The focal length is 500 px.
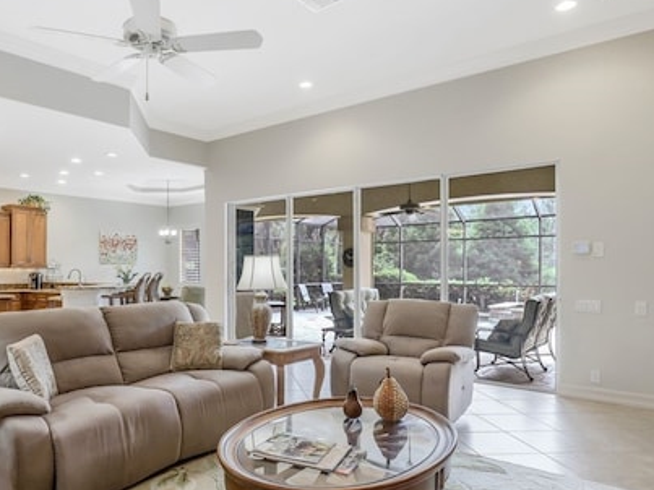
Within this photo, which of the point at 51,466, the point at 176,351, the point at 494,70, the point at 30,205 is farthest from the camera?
the point at 30,205

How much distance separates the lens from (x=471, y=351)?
4.21 m

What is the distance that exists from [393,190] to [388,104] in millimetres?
1003

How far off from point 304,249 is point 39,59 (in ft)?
13.0

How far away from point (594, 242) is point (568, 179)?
0.64 metres

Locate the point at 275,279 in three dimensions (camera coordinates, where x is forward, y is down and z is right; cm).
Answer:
(461, 33, -50)

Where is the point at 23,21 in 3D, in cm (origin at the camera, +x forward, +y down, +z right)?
(400, -190, -259)

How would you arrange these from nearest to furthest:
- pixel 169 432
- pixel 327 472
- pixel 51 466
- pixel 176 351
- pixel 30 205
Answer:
pixel 327 472, pixel 51 466, pixel 169 432, pixel 176 351, pixel 30 205

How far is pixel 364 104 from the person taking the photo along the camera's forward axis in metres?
6.29

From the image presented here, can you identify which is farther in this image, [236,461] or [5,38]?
[5,38]

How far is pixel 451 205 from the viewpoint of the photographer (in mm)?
5836

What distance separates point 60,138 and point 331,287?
154 inches

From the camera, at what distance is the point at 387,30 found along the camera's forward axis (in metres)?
4.69

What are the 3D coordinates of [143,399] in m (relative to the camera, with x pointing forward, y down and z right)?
(2.76, 0.91, -1.08)

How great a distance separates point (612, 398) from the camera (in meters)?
4.81

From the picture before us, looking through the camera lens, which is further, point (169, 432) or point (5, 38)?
point (5, 38)

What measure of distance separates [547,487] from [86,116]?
507cm

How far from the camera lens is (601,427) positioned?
162 inches

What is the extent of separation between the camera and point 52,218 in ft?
31.1

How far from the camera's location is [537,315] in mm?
5434

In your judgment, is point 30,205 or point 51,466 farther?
point 30,205

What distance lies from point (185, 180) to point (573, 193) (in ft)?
21.7

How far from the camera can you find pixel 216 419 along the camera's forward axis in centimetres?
317
